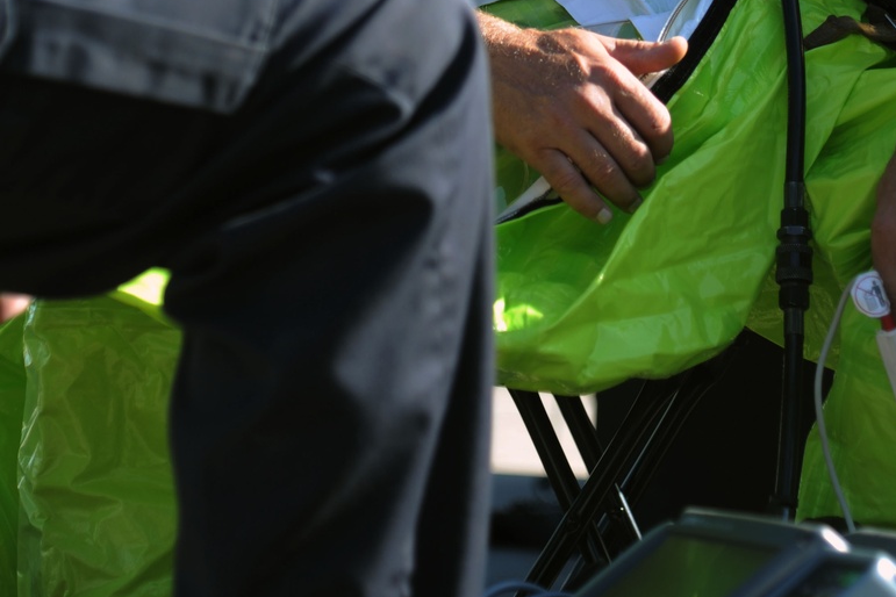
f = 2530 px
Operator: From this vantage point, how far off is the white cable? In m, please.
Robot: 1.61 m.
